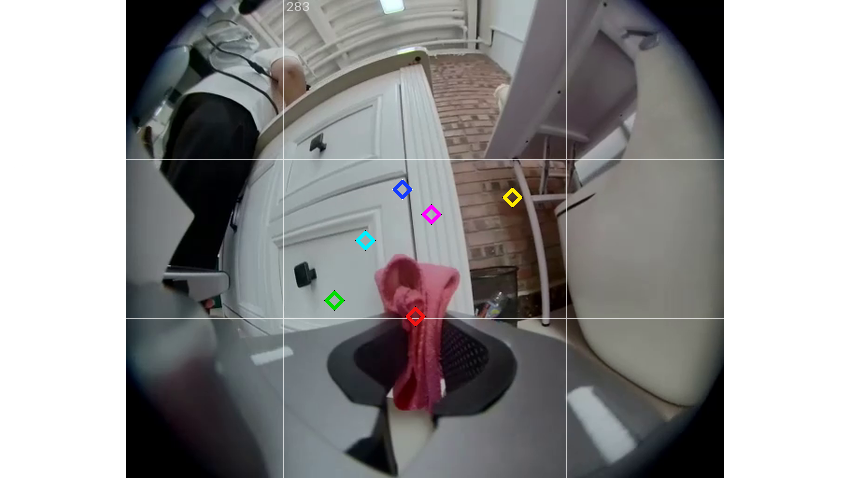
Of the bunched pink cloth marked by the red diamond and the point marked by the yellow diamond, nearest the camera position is the bunched pink cloth marked by the red diamond.
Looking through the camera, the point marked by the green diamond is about fifteen centimetres away.
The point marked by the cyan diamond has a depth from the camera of fifteen centimetres.
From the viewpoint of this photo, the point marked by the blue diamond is fifteen centimetres away.
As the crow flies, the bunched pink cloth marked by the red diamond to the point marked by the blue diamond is thirteen centimetres.
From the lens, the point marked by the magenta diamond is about fourteen centimetres away.
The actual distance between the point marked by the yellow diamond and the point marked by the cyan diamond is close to sixty-nine centimetres.
